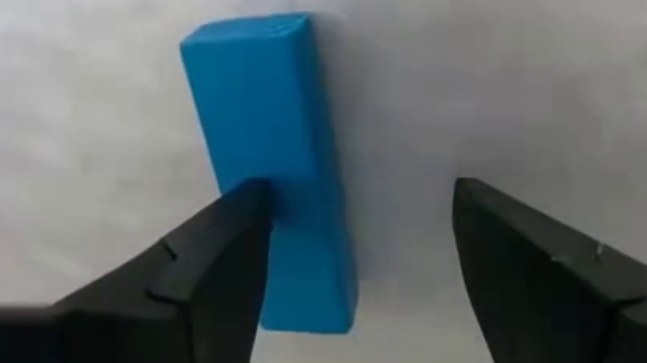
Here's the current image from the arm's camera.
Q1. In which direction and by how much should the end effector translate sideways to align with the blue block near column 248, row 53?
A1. Estimate: 2.3 centimetres left.

